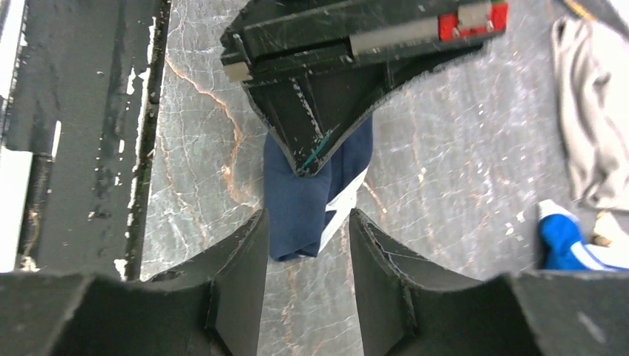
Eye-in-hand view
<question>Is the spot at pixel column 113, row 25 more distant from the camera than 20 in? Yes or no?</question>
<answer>no</answer>
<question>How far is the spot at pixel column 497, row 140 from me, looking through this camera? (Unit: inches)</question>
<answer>roughly 13.0 in</answer>
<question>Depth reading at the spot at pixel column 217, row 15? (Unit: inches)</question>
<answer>roughly 8.4 in</answer>
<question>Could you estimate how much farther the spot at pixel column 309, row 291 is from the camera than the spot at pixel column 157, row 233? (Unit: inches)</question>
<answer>roughly 1.5 in</answer>
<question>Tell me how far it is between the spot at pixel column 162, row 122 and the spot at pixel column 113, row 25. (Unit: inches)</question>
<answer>roughly 2.4 in</answer>
